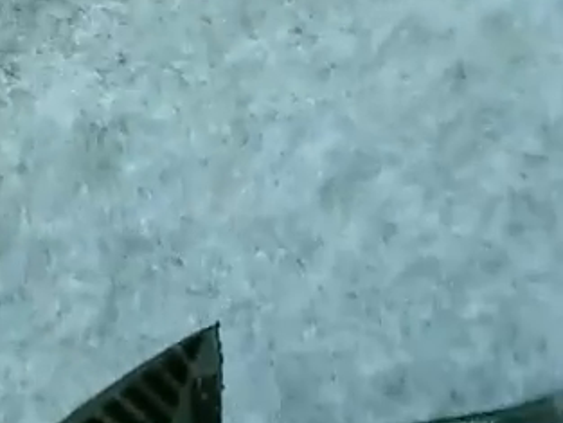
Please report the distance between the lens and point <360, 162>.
158 millimeters

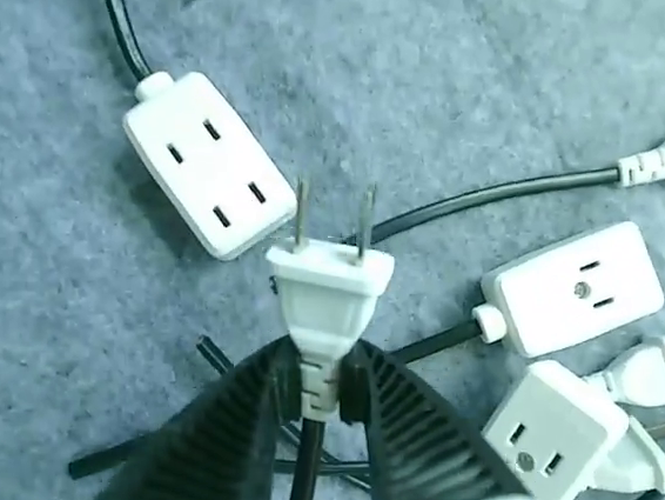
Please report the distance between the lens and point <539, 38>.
186 millimeters

